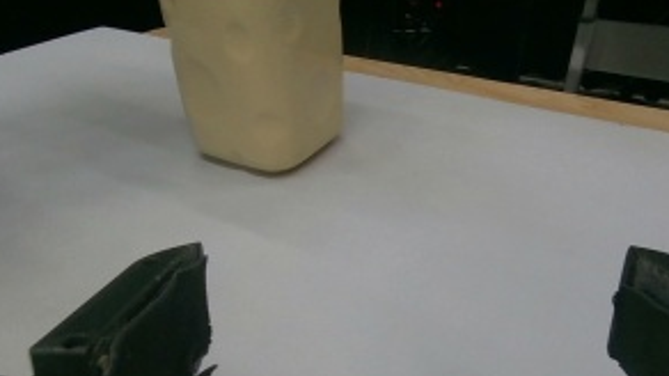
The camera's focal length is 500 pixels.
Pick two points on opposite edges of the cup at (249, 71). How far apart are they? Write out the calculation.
True span ≈ 9.8 cm
Edges: (177, 71), (342, 71)
Span in pixels = 342 - 177 = 165 px
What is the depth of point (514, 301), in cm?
21.8
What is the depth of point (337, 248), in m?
0.25
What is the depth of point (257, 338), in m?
0.20
